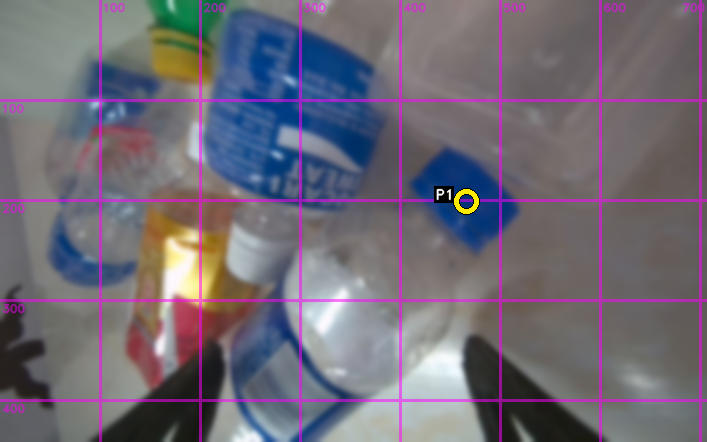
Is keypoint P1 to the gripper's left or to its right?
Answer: right
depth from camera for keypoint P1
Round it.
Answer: 0.07 m
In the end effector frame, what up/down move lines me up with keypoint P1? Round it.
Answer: up by 0.06 m
